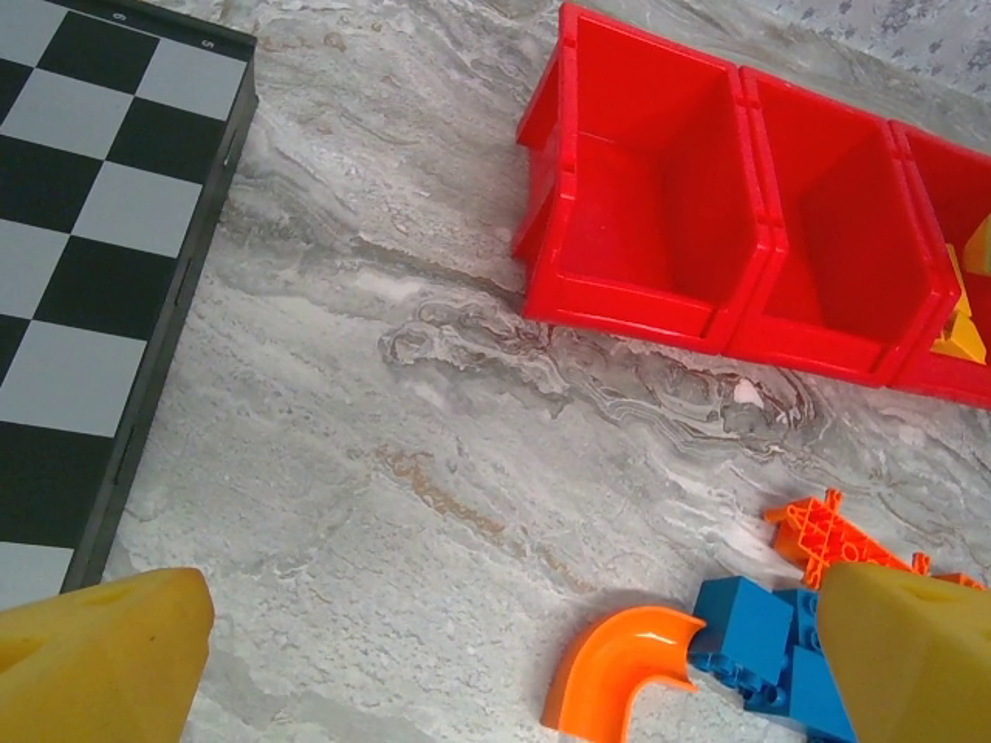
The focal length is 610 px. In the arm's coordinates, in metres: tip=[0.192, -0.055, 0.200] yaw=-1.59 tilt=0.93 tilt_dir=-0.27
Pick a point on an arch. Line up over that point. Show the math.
Arch: at (620, 666)
Where the gripper would land: (365, 637)
Gap right in the image ~ 0.114 m
Gap up in the image ~ -0.011 m
Image right, in the arm's axes = (cos(yaw), sin(yaw)) = (cos(-1.59), sin(-1.59)) = (-0.019, -1.000)
Image up, in the arm's axes = (-sin(yaw), cos(yaw)) = (1.000, -0.019)
Move = gap right * image right + gap up * image up = 0.114 * (-0.019, -1.000) + (-0.011) * (1.000, -0.019) = (-0.013, -0.114) m
Target = tip + move = (0.192, -0.055) + (-0.013, -0.114) = (0.179, -0.169) m
Length of the move = sqrt((-0.013)**2 + (-0.114)**2) = 0.115 m
Lined up before moving (within 0.02 m)? 0.115 >= 0.02, so no
